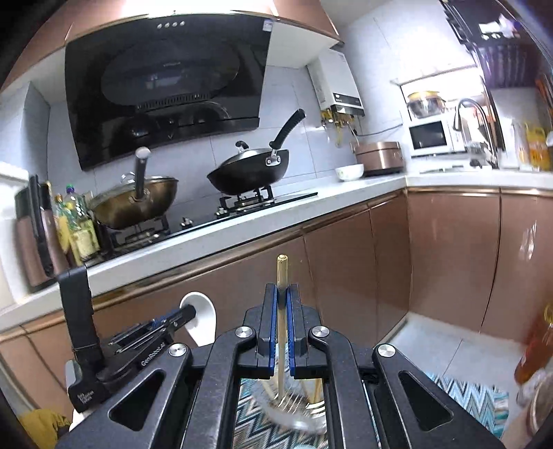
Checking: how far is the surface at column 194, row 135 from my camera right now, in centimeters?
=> It's roughly 84.5 cm from the lens.
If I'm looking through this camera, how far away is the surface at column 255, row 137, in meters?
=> 1.056 m from the camera.
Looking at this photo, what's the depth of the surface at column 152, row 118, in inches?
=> The surface at column 152, row 118 sits about 26.4 in away.
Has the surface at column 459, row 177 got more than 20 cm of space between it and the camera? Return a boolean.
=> true
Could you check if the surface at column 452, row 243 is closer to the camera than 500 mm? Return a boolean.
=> false
